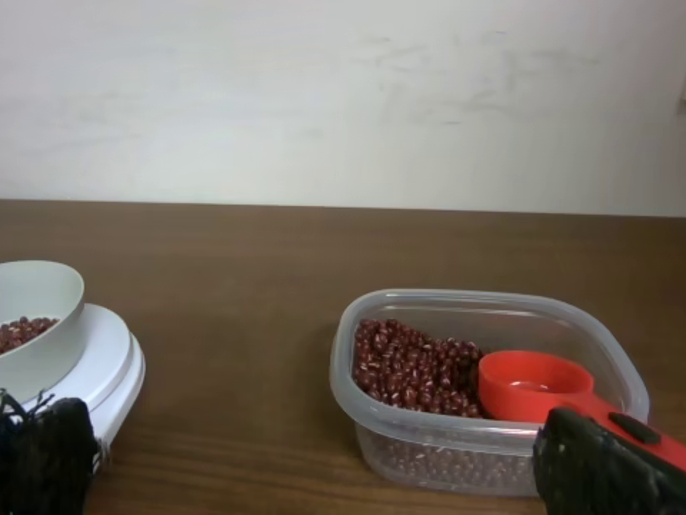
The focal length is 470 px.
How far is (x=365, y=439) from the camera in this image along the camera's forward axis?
0.257m

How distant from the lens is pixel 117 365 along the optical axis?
306 millimetres

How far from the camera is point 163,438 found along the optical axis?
298 mm

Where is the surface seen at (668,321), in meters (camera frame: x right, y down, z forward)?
(0.281, 0.055, 0.413)

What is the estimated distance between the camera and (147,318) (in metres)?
0.408

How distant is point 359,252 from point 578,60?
32.1 centimetres

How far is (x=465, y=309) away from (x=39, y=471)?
274mm

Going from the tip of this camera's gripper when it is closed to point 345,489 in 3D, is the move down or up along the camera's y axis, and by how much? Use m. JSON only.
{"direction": "down", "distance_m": 0.100}

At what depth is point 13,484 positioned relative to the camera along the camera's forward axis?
0.069 metres

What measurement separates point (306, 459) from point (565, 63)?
19.46 inches

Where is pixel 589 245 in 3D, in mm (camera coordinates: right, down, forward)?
(277, -14, 533)

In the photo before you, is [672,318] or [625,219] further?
[625,219]

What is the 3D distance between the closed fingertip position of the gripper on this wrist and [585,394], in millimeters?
198

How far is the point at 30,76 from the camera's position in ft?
1.911

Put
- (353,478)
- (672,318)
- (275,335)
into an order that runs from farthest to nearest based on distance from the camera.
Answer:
(672,318) > (275,335) > (353,478)

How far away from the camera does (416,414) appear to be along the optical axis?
227 millimetres

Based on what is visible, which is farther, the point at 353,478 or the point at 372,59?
the point at 372,59

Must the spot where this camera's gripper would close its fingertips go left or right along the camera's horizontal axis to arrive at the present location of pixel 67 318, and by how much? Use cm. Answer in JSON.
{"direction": "left", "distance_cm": 16.3}

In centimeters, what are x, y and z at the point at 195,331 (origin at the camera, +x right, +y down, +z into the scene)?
(-12.8, 6.3, 39.4)

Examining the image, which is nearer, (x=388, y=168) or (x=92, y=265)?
(x=92, y=265)

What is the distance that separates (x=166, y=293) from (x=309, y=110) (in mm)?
286

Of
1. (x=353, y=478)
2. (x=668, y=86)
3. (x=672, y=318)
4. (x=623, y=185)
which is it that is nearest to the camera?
(x=353, y=478)

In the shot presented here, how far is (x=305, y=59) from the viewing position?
54.5 cm

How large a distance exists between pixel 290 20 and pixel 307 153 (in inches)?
6.16

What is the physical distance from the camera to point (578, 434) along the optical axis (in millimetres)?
84

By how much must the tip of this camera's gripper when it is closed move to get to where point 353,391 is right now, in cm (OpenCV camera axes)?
(1.0, 3.4, 14.3)

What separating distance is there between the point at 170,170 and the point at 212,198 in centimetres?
6.7
